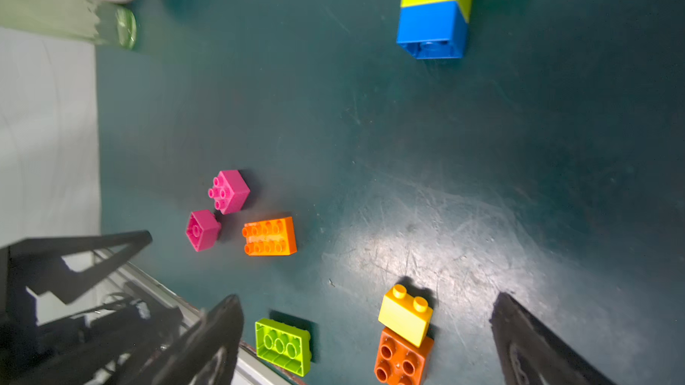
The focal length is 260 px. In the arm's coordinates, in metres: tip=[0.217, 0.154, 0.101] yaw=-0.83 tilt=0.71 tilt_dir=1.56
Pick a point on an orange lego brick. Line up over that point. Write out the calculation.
Orange lego brick: at (269, 235)
Spot straight below the gripper: (438, 244)
Gap right in the image ≈ -0.162 m
Gap up in the image ≈ -0.014 m, ignoring height (the point only appears above the landing spot because of the viewpoint)
Image right, in the arm's axes = (cos(yaw), sin(yaw)) = (cos(-0.83), sin(-0.83)) = (0.675, -0.738)
Image up, in the arm's axes = (-sin(yaw), cos(yaw)) = (0.738, 0.675)
Move = gap right * image right + gap up * image up = -0.162 * (0.675, -0.738) + (-0.014) * (0.738, 0.675) = (-0.120, 0.110) m
Target = tip + move = (0.217, 0.154) + (-0.120, 0.110) = (0.097, 0.264) m
Length of the move = sqrt((-0.120)^2 + 0.110^2) = 0.163 m
Lined up before the move (within 0.02 m)? 0.163 >= 0.02, so no
